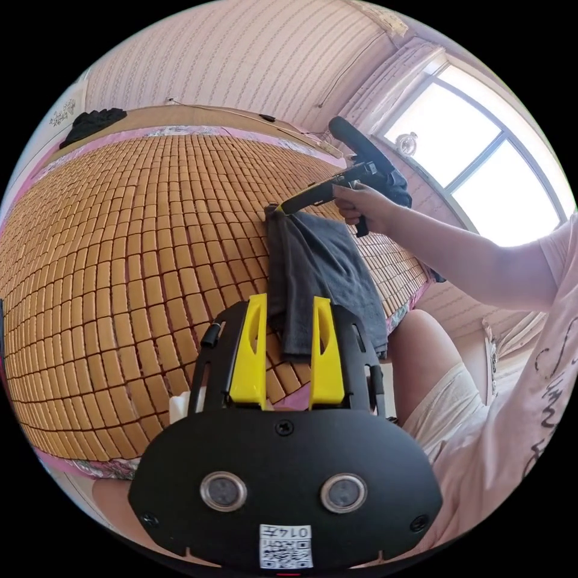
Question: Please report the distance between the lens and the spot at column 400, row 361. Report lengths in mm.
Answer: 378

Question: Please report the distance between the lens and the spot at column 430, row 292. Report lengths in mm.
Answer: 1454

Question: Please report the distance between the lens and the spot at column 222, row 280. Report lengths in mm.
Answer: 230

Question: Please report the distance between the lens and the spot at column 297, row 439. Report lengths in mm.
Answer: 42

Question: Please report the distance between the lens and the spot at column 344, row 164. Report lengths in mm.
Answer: 1066

